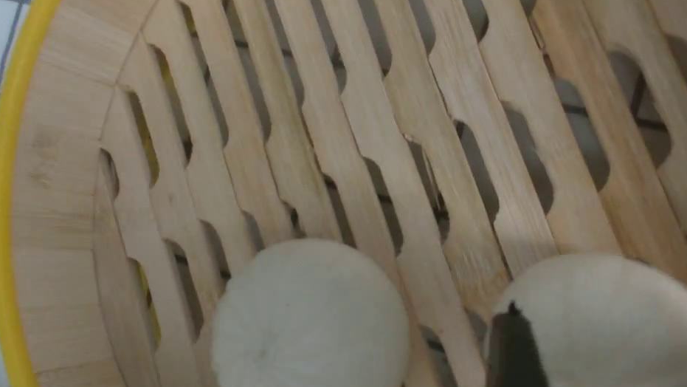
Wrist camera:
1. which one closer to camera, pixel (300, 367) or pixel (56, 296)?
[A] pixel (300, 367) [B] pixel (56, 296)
[A] pixel (300, 367)
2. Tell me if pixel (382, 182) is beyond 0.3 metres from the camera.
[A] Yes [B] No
[B] No
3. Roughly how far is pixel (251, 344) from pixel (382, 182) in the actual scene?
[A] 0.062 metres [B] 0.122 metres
[A] 0.062 metres
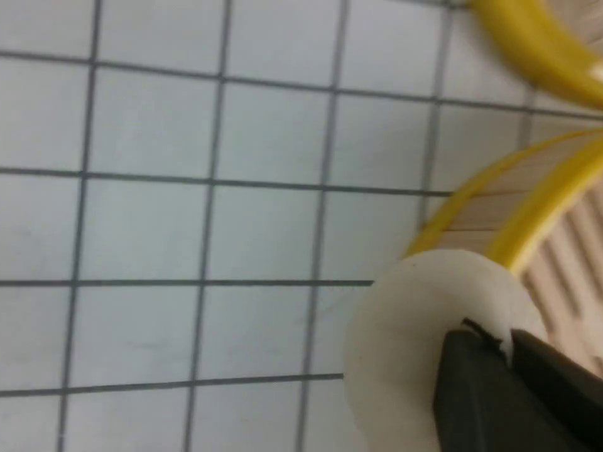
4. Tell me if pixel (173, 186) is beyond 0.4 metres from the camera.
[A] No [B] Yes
[A] No
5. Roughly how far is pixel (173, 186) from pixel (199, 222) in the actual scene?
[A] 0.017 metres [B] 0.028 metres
[A] 0.017 metres
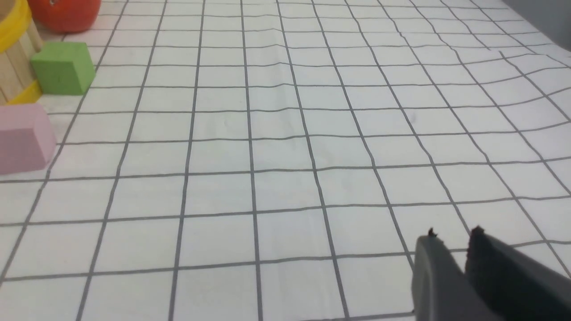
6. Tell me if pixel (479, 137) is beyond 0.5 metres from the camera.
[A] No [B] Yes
[A] No
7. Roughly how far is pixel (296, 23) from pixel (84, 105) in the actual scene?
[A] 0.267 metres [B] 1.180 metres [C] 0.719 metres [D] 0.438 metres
[A] 0.267 metres
